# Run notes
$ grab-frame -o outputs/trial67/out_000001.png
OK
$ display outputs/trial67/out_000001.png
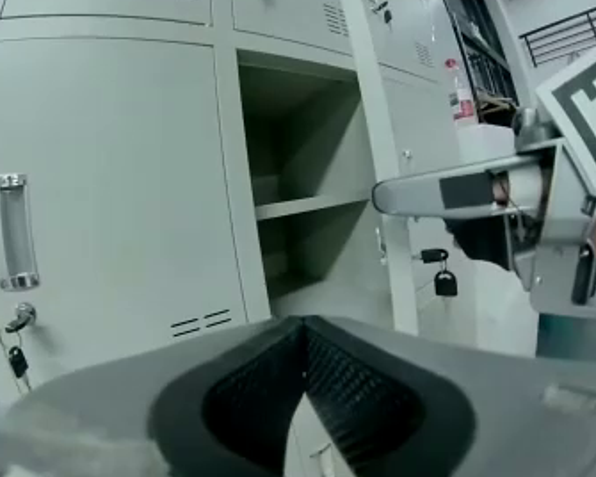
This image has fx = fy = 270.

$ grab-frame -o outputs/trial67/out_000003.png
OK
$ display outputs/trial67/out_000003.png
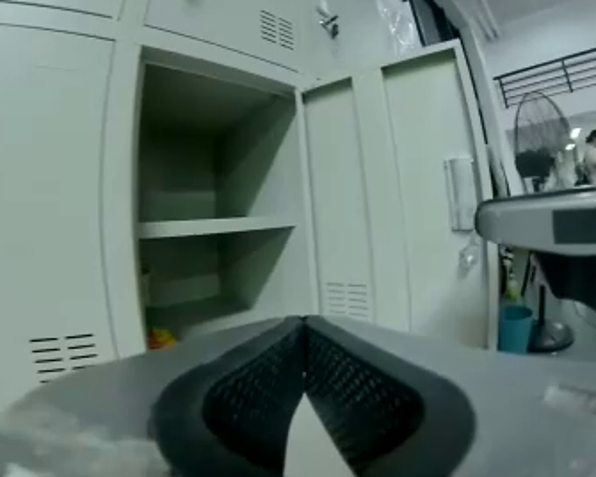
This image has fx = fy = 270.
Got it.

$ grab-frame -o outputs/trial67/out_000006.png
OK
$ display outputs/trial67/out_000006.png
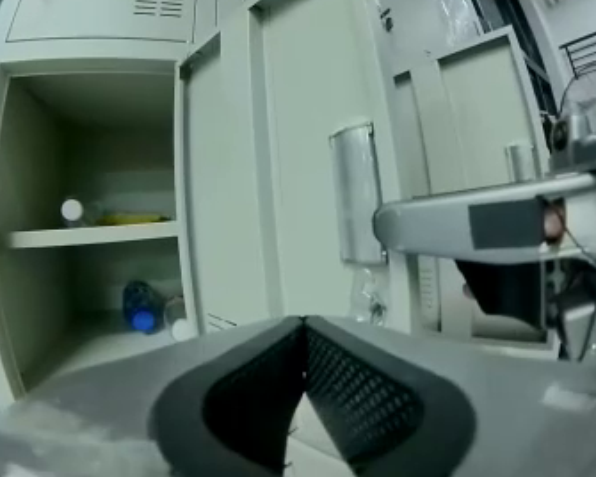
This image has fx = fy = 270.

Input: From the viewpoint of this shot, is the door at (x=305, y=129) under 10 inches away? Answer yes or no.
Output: yes
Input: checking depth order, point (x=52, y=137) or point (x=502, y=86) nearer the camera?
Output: point (x=502, y=86)
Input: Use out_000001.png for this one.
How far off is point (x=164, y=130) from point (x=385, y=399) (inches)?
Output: 11.3
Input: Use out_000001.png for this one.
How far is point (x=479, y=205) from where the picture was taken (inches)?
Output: 5.6
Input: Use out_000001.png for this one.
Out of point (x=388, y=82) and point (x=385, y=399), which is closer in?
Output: point (x=385, y=399)
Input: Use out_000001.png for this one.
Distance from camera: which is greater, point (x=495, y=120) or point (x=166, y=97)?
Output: point (x=495, y=120)
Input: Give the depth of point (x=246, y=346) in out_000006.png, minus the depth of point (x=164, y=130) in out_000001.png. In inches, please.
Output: -6.3
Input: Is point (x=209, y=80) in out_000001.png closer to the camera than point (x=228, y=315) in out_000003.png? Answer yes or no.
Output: yes
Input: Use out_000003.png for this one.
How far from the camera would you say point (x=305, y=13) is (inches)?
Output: 15.4
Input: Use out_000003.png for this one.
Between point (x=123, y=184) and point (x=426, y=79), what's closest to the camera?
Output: point (x=123, y=184)
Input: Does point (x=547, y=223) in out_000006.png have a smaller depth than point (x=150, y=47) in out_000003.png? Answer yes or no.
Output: yes
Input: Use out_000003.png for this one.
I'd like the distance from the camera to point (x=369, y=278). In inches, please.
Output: 15.1
